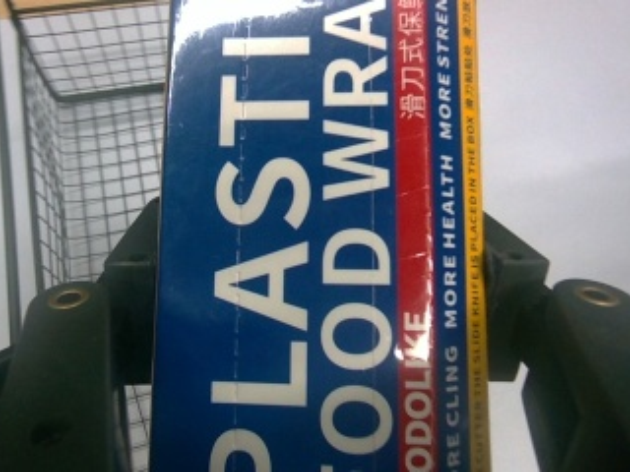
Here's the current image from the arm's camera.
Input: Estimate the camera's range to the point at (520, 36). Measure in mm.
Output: Roughly 419 mm.
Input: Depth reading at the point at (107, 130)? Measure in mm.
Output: The point at (107, 130) sits about 293 mm away.
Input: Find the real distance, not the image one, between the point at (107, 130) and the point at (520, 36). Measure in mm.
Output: My estimate is 382 mm.
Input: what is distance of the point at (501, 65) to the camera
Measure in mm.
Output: Looks like 399 mm.
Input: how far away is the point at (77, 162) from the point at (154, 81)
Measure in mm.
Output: I get 86 mm.
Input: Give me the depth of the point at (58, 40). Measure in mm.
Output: Around 314 mm.
